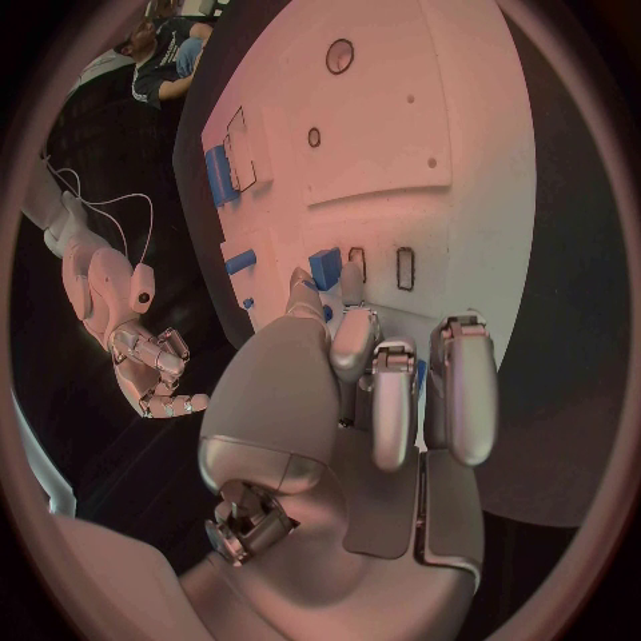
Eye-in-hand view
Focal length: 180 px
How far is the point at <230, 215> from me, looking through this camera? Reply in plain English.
The camera depth at the point at <230, 215> is 9.8 in.
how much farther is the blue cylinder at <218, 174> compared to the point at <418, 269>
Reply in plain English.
The additional distance from the camera to the blue cylinder at <218, 174>, beyond the point at <418, 269>, is 2.8 in.
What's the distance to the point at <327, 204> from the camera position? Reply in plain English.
The point at <327, 204> appears at a camera distance of 5.3 in.
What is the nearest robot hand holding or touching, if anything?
A small blue block
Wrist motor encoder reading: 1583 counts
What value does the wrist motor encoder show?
The wrist motor encoder shows 1583 counts.
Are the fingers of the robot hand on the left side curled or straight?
Some of its fingers are curled in, while one digit points out towards the right.
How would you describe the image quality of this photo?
Fisheye view with a pinkish tint and dark edges
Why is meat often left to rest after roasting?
Resting lets the juices settle back through the meat, so less runs out when it is cut.
